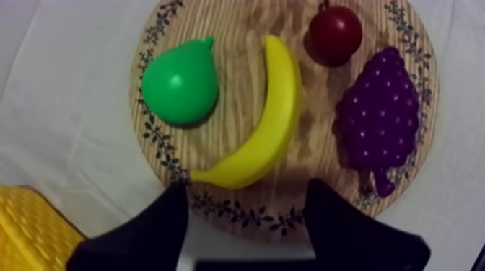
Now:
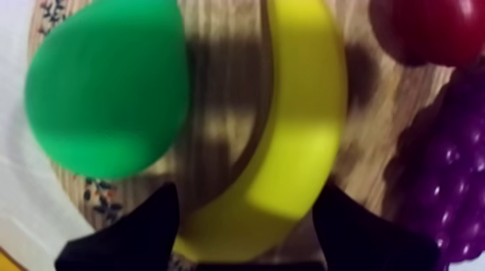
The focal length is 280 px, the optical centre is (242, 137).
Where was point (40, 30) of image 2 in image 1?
[138, 66]
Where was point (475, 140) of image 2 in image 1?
[367, 85]
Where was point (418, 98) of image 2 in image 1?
[343, 83]
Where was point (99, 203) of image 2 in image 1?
[165, 159]
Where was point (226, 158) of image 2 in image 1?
[237, 126]
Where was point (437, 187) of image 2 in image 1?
[352, 116]
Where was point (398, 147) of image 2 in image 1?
[337, 113]
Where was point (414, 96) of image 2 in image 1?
[340, 82]
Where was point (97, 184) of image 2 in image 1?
[165, 147]
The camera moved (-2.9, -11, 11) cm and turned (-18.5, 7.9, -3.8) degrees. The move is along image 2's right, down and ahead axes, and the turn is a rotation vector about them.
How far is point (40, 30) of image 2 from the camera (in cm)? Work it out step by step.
Same point in image 1: (138, 66)
Lens distortion: too large to triangulate
Estimated depth ≈ 11.3 cm
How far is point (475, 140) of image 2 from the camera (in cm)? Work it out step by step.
Same point in image 1: (367, 85)
Lens distortion: too large to triangulate
Estimated depth ≈ 10.0 cm
